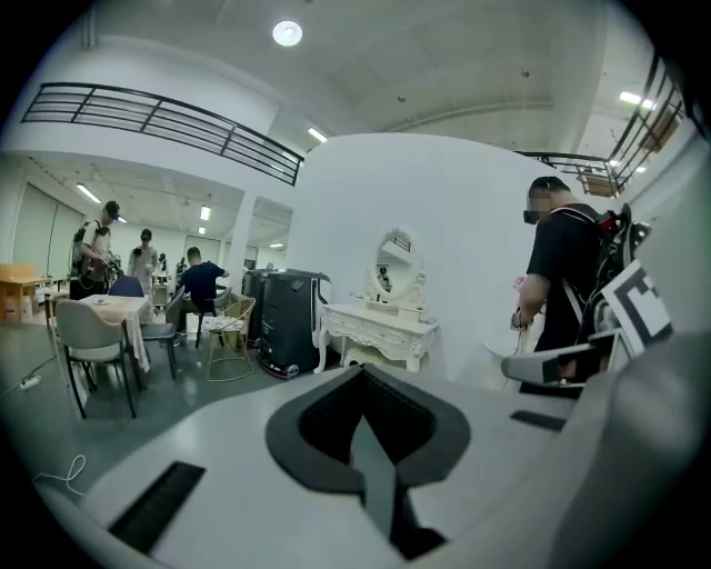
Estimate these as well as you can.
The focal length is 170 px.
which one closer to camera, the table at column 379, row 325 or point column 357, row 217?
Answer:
table at column 379, row 325
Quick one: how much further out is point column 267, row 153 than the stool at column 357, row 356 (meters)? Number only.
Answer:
1.18
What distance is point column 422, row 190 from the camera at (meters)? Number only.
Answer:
1.48
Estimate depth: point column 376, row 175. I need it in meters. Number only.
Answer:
1.83
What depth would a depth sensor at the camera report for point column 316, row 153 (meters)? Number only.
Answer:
2.80
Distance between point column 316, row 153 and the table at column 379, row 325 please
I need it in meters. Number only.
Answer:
3.46
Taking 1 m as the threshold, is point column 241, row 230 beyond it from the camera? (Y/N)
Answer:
Y.
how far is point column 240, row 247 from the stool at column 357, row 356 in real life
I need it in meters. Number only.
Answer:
2.56
